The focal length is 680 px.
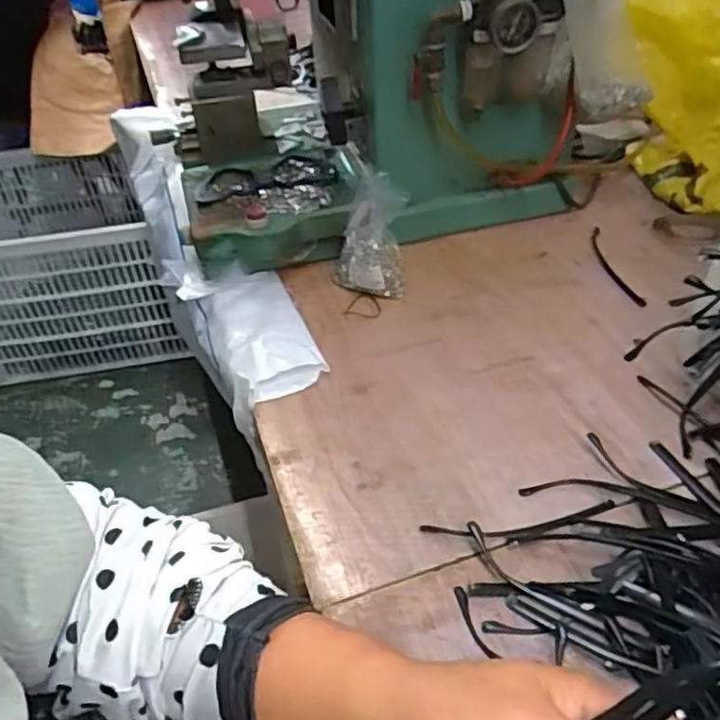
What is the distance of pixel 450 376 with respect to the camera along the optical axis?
1.965 ft

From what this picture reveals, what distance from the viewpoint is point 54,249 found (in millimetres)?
1493

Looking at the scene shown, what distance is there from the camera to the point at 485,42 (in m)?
0.587

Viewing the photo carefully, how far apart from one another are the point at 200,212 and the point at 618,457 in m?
0.470

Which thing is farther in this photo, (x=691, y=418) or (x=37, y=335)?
(x=37, y=335)

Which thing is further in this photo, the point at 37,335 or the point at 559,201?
the point at 37,335

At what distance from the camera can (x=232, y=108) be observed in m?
0.806

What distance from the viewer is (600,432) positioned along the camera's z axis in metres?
0.538

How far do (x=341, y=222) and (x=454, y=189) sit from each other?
0.140m

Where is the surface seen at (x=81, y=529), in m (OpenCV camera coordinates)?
(-0.130, 0.079, 0.314)

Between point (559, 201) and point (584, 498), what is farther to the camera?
point (559, 201)

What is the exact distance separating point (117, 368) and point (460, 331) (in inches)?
51.10

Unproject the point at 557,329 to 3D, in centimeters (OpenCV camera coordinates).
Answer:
(18.5, -2.8, 63.5)

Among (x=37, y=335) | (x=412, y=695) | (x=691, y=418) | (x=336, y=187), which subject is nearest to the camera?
(x=412, y=695)

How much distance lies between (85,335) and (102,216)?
0.486 m

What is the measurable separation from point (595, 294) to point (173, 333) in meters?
1.213

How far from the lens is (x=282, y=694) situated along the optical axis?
26.4 cm

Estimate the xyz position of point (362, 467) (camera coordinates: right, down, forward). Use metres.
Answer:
(0.002, 0.084, 0.525)

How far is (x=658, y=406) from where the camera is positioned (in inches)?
21.90

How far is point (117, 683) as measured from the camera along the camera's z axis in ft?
0.941

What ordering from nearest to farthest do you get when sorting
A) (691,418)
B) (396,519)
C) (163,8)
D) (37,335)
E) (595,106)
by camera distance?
(396,519), (691,418), (595,106), (163,8), (37,335)

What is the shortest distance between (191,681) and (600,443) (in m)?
0.353

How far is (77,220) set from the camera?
6.510 ft
